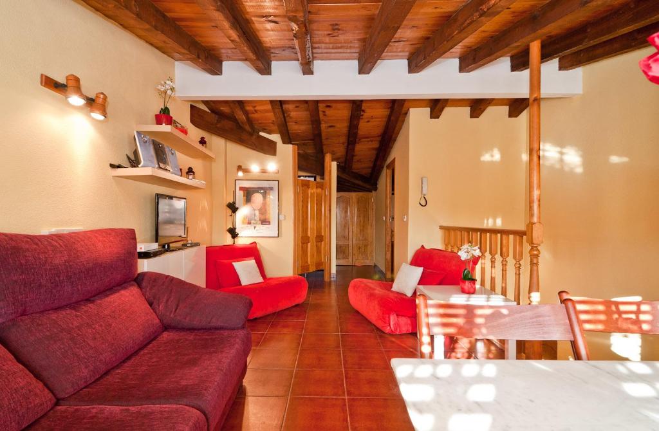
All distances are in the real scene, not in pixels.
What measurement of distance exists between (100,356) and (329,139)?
5139 millimetres

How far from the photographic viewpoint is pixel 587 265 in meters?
3.37

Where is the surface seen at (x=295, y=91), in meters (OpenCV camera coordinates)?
(-0.39, -1.41, 3.48)

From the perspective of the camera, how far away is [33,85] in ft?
5.74

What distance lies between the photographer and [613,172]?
315 centimetres

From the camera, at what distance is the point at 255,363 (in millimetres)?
2498

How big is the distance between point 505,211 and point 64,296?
16.2ft

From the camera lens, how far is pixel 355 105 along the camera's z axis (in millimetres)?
4535

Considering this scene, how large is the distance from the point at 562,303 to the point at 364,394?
1460 mm

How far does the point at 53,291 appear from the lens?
141cm

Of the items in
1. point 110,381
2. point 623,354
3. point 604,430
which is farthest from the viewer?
point 623,354

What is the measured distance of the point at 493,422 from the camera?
0.65m

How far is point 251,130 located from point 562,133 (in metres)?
4.31

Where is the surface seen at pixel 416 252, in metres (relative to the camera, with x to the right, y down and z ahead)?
(1.20, 0.51, 4.25)

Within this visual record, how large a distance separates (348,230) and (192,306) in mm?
5962

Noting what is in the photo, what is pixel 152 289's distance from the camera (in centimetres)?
208

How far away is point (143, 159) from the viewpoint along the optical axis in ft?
8.13

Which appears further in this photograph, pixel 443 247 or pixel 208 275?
pixel 443 247

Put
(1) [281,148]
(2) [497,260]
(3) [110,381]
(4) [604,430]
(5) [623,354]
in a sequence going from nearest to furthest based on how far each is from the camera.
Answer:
(4) [604,430], (3) [110,381], (5) [623,354], (2) [497,260], (1) [281,148]

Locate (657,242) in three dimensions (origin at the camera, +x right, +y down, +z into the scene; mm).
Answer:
(2996, 244, 2793)

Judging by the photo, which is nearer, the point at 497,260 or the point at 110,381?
the point at 110,381

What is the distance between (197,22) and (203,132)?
199 cm

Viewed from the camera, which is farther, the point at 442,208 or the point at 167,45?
the point at 442,208
